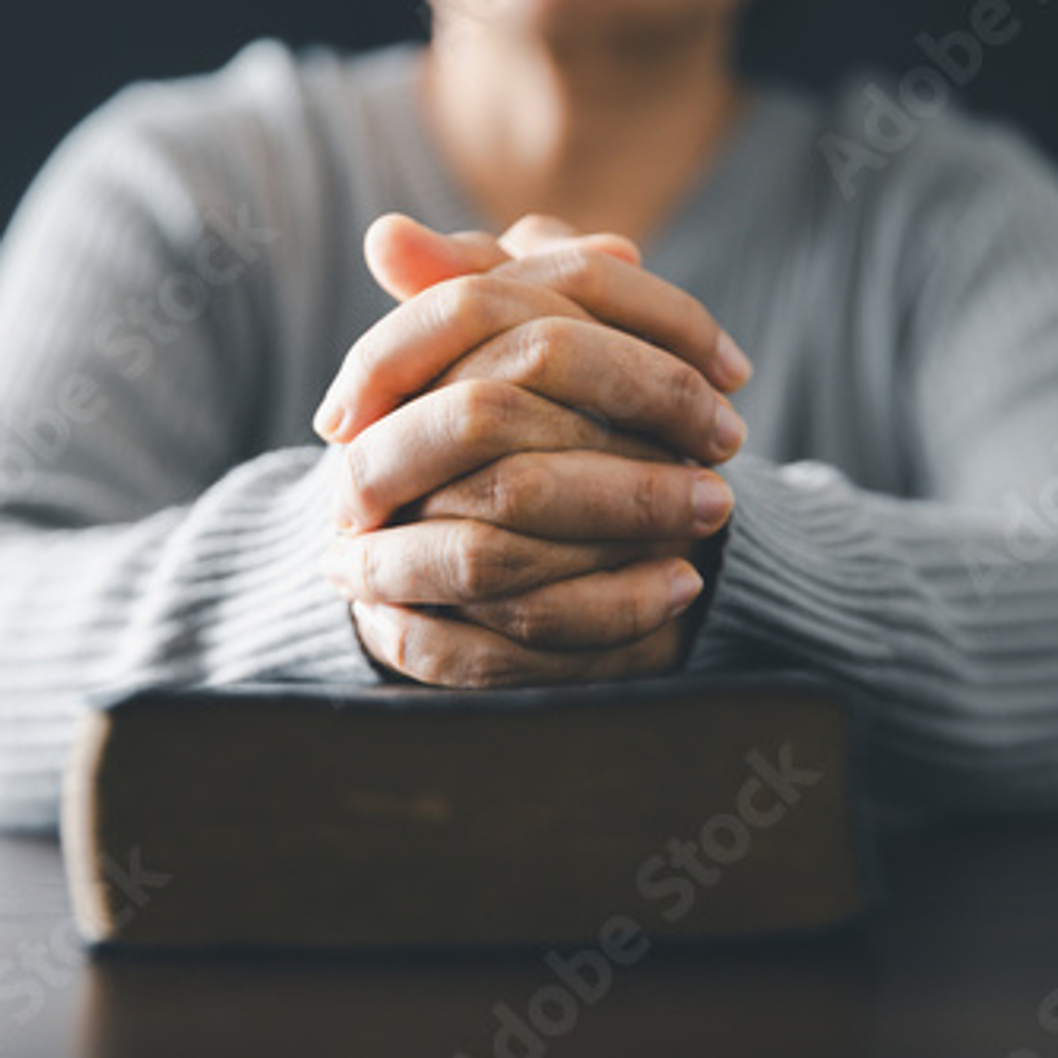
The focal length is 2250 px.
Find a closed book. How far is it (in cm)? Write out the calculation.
Pixel: (464, 815)
Edge pixels: (64, 822), (856, 803)
Size in the image = √((856 − 64)² + (822 − 803)²) = 792 px
True size ≈ 17.3 cm
Distance = focal length × true size / size in the image = 2250 × 17.3 / 792 = 49.1 cm
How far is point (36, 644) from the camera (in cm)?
64.4
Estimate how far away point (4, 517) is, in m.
0.725
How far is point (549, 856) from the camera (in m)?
0.492
